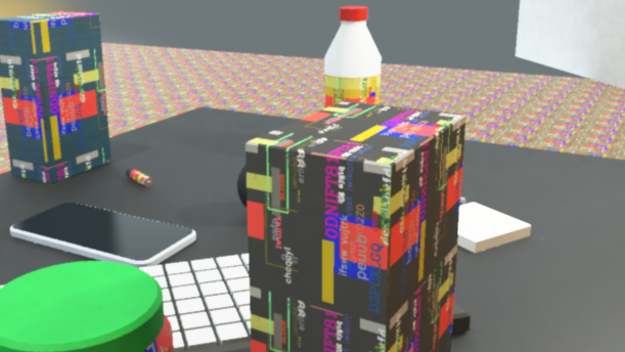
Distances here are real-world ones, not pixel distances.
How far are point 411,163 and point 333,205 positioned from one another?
0.033 m

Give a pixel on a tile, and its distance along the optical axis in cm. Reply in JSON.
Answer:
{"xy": [487, 228], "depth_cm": 59.1}

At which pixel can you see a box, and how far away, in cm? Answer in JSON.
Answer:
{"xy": [53, 94], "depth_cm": 70.2}

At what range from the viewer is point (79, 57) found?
725 mm

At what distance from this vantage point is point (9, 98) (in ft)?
2.336

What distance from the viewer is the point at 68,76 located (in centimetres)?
71.5

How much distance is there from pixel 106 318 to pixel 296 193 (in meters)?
0.087

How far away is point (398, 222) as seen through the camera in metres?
0.258

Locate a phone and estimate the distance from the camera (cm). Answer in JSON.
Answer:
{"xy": [104, 234], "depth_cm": 57.3}

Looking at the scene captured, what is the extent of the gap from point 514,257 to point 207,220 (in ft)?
0.865

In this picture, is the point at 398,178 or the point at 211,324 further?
the point at 211,324

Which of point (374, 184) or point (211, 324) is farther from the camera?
point (211, 324)

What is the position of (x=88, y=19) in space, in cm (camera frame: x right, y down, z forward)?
(-24.3, -16.9, 72.8)

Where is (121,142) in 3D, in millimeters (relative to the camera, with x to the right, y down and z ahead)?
(-246, -42, 872)

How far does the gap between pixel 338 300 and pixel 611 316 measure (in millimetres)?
282

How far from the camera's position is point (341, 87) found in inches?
29.13

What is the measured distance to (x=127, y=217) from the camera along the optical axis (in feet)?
2.002

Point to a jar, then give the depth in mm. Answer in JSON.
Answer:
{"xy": [77, 338], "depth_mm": 249}

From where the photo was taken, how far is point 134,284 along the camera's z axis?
11.35 inches

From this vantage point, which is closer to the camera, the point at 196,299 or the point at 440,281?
the point at 440,281

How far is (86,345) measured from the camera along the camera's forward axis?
0.812ft
